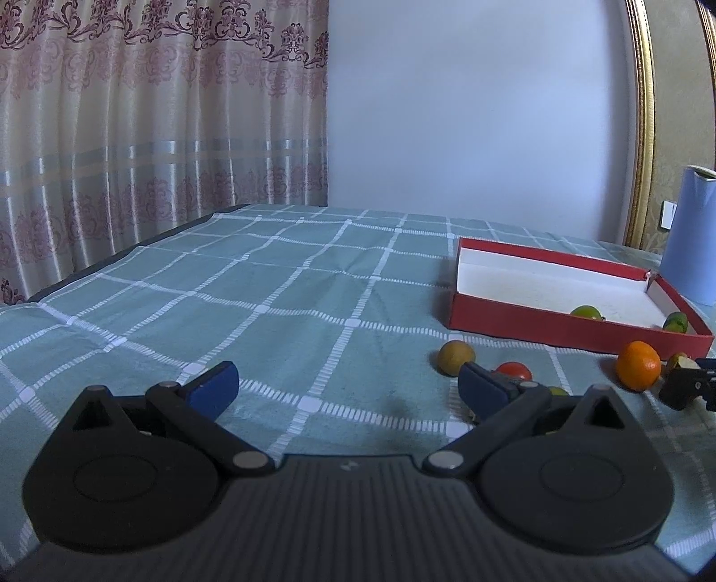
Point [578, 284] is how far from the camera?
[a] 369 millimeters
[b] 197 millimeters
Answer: [a]
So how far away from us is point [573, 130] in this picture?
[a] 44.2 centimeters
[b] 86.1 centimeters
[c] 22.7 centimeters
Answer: [b]
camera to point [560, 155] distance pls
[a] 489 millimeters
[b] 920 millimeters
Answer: [b]
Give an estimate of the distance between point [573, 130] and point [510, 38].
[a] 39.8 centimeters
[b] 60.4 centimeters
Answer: [a]
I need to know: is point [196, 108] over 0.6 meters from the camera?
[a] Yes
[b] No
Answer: [a]
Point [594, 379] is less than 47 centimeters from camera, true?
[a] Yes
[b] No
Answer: [a]
